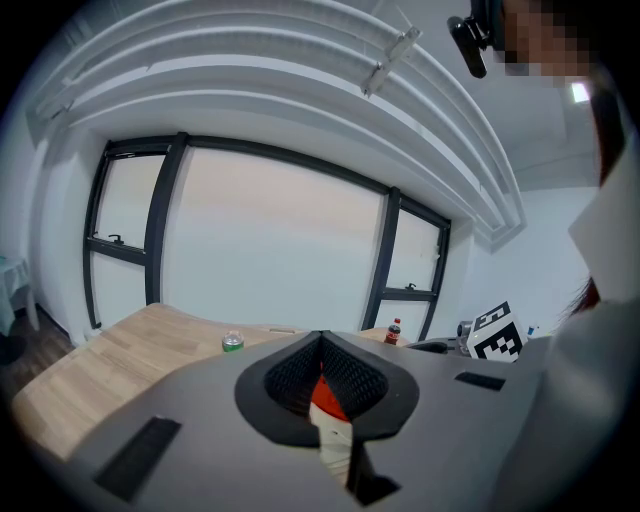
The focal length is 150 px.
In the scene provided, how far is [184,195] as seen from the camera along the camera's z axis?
78.1 centimetres

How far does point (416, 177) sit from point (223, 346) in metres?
1.362

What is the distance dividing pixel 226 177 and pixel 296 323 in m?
1.145

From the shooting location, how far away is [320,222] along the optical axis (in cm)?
105.2

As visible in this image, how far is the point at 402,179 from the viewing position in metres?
0.957

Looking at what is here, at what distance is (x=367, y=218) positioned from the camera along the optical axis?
1156mm

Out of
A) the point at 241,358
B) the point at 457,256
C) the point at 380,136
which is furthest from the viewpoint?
the point at 457,256

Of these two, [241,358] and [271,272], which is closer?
[241,358]

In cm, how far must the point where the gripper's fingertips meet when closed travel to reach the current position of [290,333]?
65.3

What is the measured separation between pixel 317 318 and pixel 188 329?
0.847m

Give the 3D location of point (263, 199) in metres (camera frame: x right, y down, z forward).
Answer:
(-0.365, -0.393, 0.933)

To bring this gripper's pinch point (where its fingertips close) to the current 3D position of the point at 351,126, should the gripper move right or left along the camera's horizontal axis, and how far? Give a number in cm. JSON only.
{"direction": "right", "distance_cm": 18.1}

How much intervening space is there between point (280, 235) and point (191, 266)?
650 mm

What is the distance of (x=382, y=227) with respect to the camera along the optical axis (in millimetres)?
1176

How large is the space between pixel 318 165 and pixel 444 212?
1.308m

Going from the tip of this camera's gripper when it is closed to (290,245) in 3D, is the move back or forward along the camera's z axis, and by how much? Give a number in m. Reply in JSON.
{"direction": "forward", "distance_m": 0.899}

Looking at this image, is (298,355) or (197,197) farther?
(197,197)

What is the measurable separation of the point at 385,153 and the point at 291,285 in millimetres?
1051

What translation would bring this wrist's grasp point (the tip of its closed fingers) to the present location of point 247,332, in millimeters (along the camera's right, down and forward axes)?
(-319, 271, 480)

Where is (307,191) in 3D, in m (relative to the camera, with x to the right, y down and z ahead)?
(-0.077, -0.471, 1.004)

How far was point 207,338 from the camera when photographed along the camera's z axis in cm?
46.4

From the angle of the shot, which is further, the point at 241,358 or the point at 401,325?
the point at 401,325

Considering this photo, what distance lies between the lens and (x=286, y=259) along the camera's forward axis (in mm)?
1011

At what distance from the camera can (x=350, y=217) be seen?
1.113m

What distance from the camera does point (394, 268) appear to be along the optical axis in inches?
49.49

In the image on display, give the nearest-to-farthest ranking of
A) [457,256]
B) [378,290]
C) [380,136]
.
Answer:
[380,136] → [378,290] → [457,256]

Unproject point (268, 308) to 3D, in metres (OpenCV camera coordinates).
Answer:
(-0.352, 0.351, 1.007)
